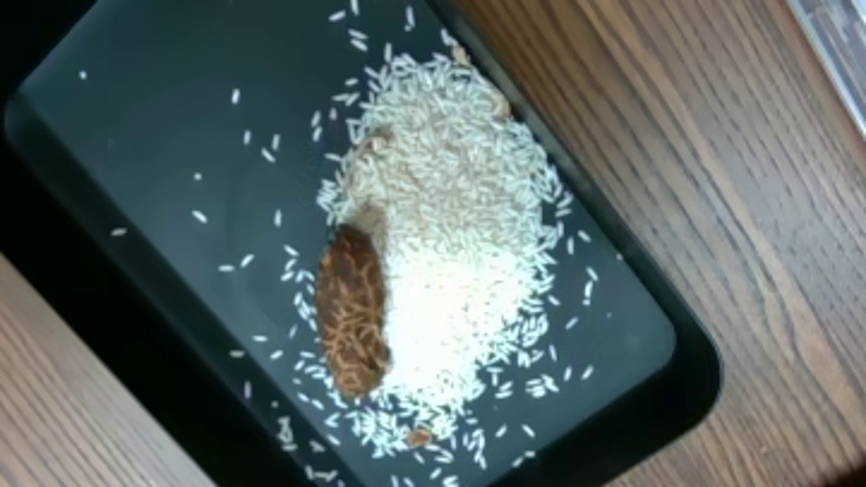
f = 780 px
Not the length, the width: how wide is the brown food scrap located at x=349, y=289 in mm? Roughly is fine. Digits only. 25
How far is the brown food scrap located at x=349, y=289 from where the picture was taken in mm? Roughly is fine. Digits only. 292
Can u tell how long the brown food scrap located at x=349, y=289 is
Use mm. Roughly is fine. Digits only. 66
